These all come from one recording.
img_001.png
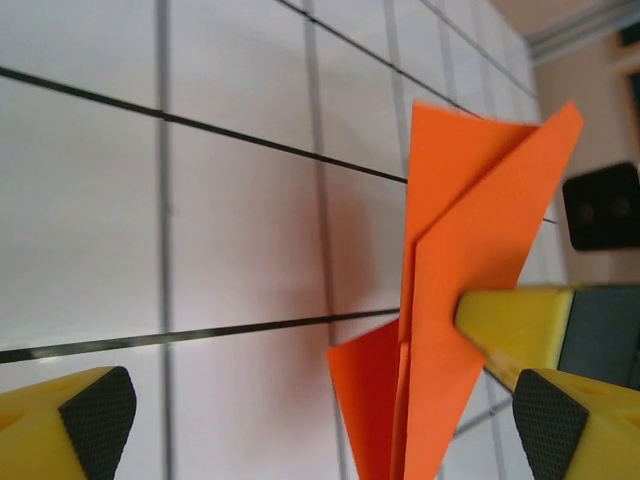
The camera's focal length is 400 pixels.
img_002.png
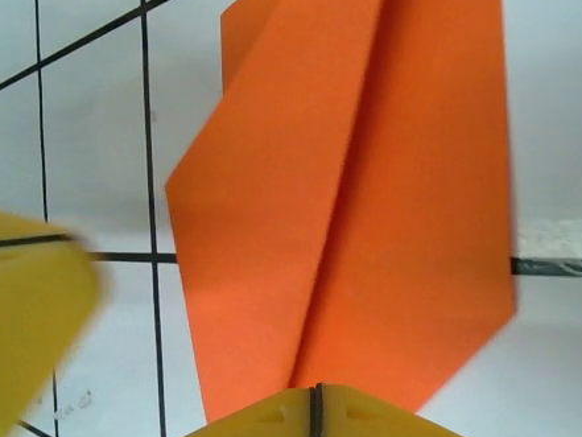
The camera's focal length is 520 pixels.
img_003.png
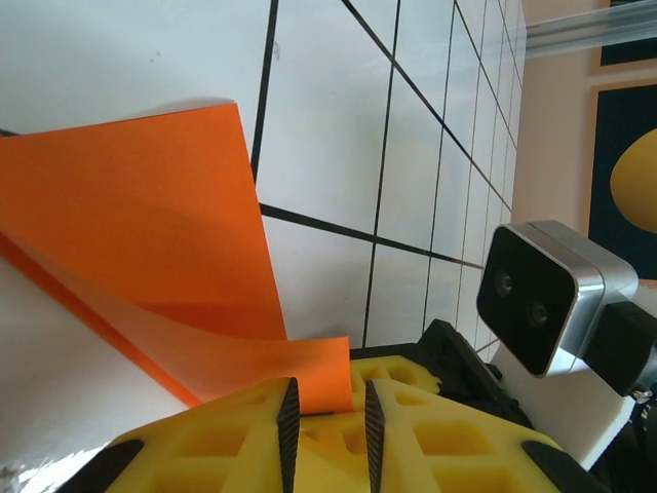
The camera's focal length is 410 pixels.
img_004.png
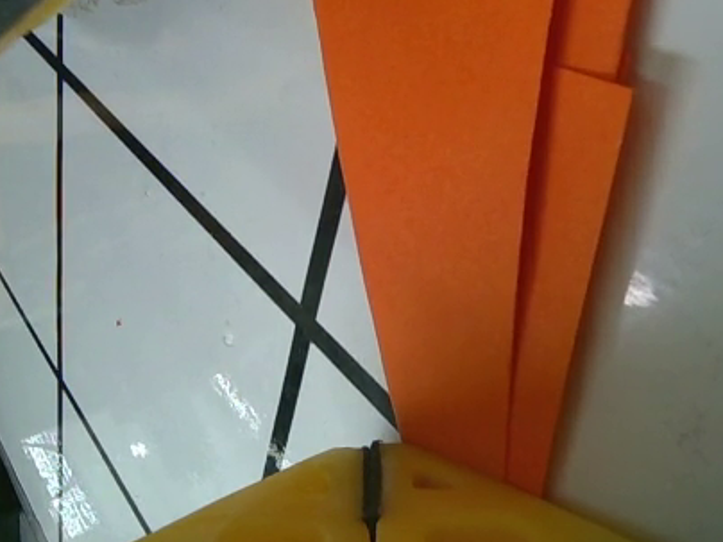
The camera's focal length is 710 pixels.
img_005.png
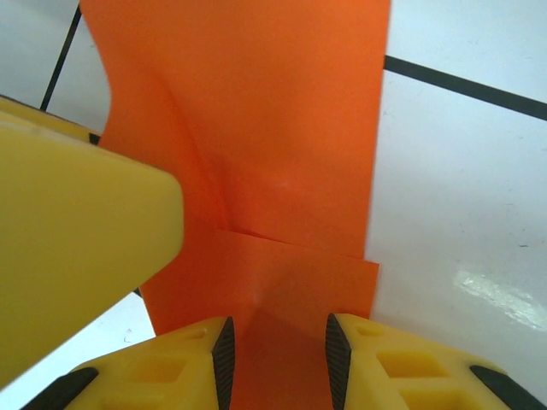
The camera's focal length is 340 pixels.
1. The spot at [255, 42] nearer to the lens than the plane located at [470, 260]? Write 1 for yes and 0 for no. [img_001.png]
0
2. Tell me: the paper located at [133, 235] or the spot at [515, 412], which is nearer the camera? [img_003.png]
the paper located at [133, 235]
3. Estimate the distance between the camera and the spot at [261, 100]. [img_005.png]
10.7cm
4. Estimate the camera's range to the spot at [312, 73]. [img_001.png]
25.8cm
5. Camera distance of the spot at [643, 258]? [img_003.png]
61.4cm
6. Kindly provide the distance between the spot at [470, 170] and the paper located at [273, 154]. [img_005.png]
5.4cm
